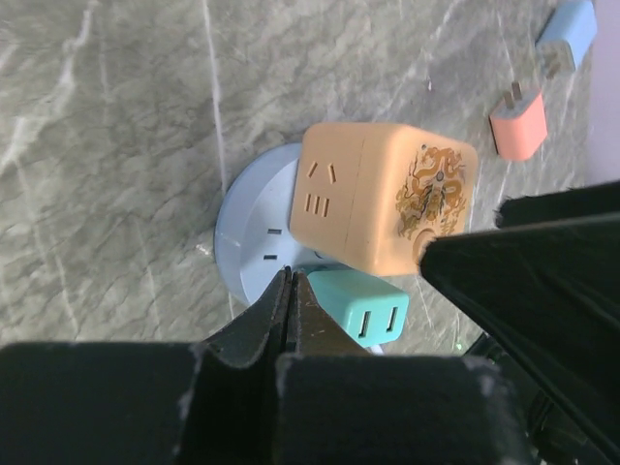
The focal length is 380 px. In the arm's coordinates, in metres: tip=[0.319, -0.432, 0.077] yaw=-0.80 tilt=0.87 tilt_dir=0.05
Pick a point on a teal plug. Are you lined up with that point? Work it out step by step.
Teal plug: pixel (358, 305)
Going straight down, the gripper lands at: (251, 258)
Offset right in the image ≈ 0.025 m
Offset up in the image ≈ -0.013 m
Image right, in the arm's axes = (cos(yaw), sin(yaw)) = (cos(-0.80), sin(-0.80)) = (0.697, -0.717)
Image up, in the arm's axes = (-sin(yaw), cos(yaw)) = (0.717, 0.697)
Move = offset right · image right + offset up · image up = 0.025 · (0.697, -0.717) + (-0.013) · (0.717, 0.697) = (0.008, -0.027) m
Target = tip + move = (0.319, -0.432) + (0.008, -0.027) = (0.327, -0.459) m
Length of the move = √(0.008² + (-0.027)²) = 0.028 m
Lined up (within 0.02 m)? 0.028 ≥ 0.02, so no
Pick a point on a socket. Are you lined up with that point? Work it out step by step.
Socket: pixel (254, 237)
Going straight down, the gripper lands at: (251, 258)
Offset right in the image ≈ 0.001 m
Offset up in the image ≈ 0.010 m
Image right, in the arm's axes = (cos(yaw), sin(yaw)) = (cos(-0.80), sin(-0.80)) = (0.697, -0.717)
Image up, in the arm's axes = (-sin(yaw), cos(yaw)) = (0.717, 0.697)
Move = offset right · image right + offset up · image up = 0.001 · (0.697, -0.717) + 0.010 · (0.717, 0.697) = (0.008, 0.006) m
Target = tip + move = (0.319, -0.432) + (0.008, 0.006) = (0.327, -0.426) m
Length of the move = √(0.008² + 0.006²) = 0.010 m
Lined up (within 0.02 m)? 0.010 < 0.02, so yes
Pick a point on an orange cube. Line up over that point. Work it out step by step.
Orange cube: pixel (383, 194)
Going straight down, the gripper lands at: (251, 258)
Offset right in the image ≈ 0.021 m
Offset up in the image ≈ 0.036 m
Image right, in the arm's axes = (cos(yaw), sin(yaw)) = (cos(-0.80), sin(-0.80)) = (0.697, -0.717)
Image up, in the arm's axes = (-sin(yaw), cos(yaw)) = (0.717, 0.697)
Move = offset right · image right + offset up · image up = 0.021 · (0.697, -0.717) + 0.036 · (0.717, 0.697) = (0.040, 0.010) m
Target = tip + move = (0.319, -0.432) + (0.040, 0.010) = (0.359, -0.422) m
Length of the move = √(0.040² + 0.010²) = 0.041 m
Lined up before the move (within 0.02 m)? 0.041 ≥ 0.02, so no
